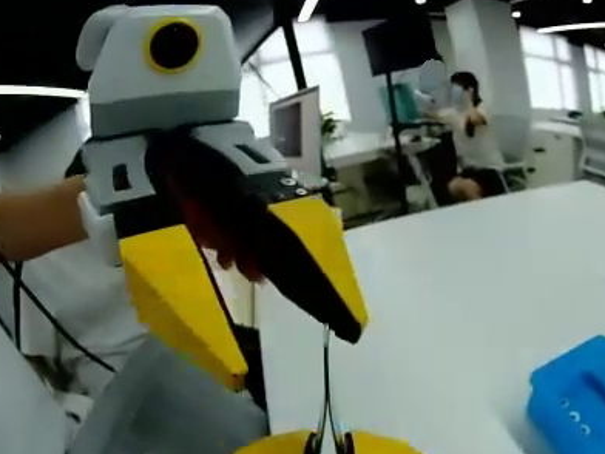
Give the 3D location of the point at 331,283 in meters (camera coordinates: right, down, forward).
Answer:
(0.008, 0.016, 0.090)

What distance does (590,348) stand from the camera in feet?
0.736

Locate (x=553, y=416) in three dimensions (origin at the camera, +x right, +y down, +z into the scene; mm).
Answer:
(216, 155, 184)

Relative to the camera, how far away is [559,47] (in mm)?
3549

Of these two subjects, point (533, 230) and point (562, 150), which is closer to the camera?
point (533, 230)

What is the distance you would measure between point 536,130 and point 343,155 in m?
2.192

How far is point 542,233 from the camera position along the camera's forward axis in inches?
21.81

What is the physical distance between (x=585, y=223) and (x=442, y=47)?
4548mm

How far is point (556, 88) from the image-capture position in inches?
149.95

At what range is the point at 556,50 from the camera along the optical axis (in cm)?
359.3

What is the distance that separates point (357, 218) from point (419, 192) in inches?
27.96

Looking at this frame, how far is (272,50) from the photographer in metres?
3.973

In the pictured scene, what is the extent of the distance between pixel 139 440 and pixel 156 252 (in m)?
0.232

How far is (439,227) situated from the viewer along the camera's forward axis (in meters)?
0.691

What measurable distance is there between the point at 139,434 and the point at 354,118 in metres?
4.520

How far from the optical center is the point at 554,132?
92.19 inches

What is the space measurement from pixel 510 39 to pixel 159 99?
465.5 centimetres

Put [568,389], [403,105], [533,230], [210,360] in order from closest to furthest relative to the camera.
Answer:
1. [210,360]
2. [568,389]
3. [533,230]
4. [403,105]

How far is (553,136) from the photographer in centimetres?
237.4

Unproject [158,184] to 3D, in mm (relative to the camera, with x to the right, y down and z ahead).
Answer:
(-52, -17, 111)

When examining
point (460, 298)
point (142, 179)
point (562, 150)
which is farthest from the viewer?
point (562, 150)

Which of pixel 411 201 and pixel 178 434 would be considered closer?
pixel 178 434

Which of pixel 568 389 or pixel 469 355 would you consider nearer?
pixel 568 389
